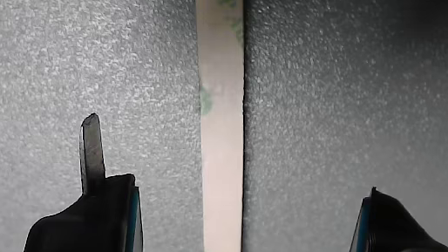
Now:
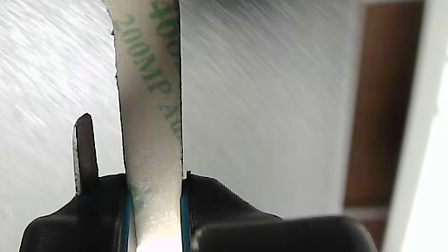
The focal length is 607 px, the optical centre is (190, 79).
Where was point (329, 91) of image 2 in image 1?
out of view
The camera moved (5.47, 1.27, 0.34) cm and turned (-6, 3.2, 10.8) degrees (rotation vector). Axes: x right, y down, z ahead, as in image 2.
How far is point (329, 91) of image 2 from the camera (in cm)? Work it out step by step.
In image 1: out of view, so can't triangulate
Depth by eye ≈ 18.9 cm
